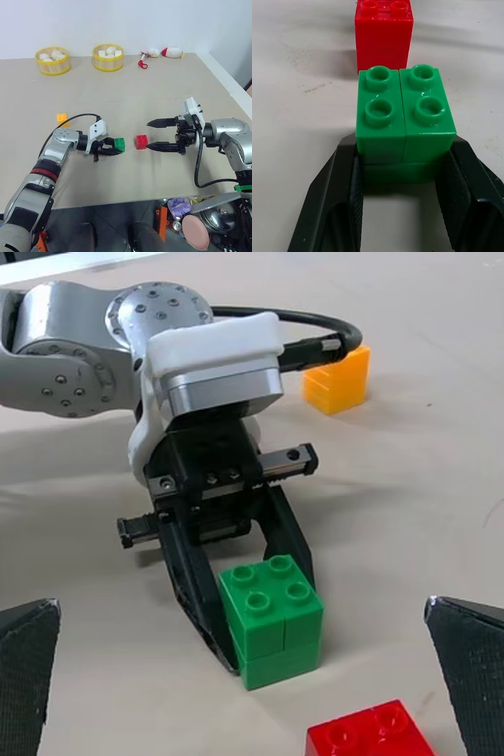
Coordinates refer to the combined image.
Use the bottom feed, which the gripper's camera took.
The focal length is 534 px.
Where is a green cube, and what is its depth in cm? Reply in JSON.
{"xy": [268, 615], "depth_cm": 19.5}
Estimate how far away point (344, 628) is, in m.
0.23
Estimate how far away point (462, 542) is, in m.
0.26
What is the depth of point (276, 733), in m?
0.20
